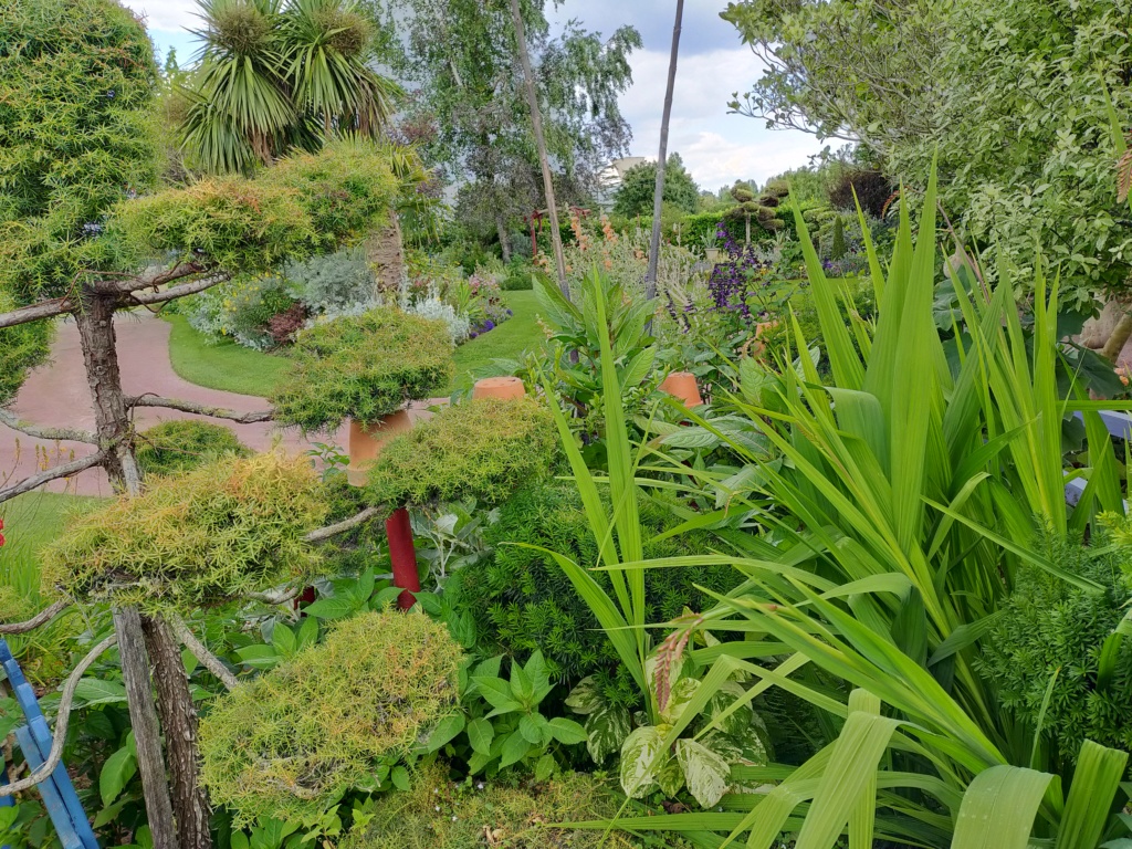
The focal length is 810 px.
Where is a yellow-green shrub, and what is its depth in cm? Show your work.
Position in the image: (195, 536)
Edges: (43, 575), (324, 503)
Size in the image = sqrt((324 - 43)^2 + (575 - 503)^2) = 290 px
Physical size ≈ 42.8 cm
Depth = focal length * physical size / size in the image = 810 * 42.8 / 290 = 119.5 cm
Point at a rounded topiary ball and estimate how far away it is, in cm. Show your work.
Position in the image: (327, 715)
Edges: (209, 790), (452, 639)
Size in the image = sqrt((452 - 209)^2 + (790 - 639)^2) = 286 px
Physical size ≈ 42.3 cm
Depth = focal length * physical size / size in the image = 810 * 42.3 / 286 = 119.8 cm
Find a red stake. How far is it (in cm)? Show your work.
Position in the image: (404, 557)
Edges: (397, 511), (409, 607)
Size in the image = sqrt((409 - 397)^2 + (607 - 511)^2) = 97 px
Physical size ≈ 21.7 cm
Depth = focal length * physical size / size in the image = 810 * 21.7 / 97 = 181.2 cm
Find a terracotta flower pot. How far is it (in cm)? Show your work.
Position in the image: (373, 441)
Edges: (346, 474), (402, 410)
Size in the image = sqrt((402 - 346)^2 + (474 - 410)^2) = 85 px
Physical size ≈ 19.4 cm
Depth = focal length * physical size / size in the image = 810 * 19.4 / 85 = 184.9 cm
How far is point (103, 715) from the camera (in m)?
1.73
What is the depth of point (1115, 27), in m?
2.42
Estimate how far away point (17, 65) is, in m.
1.47
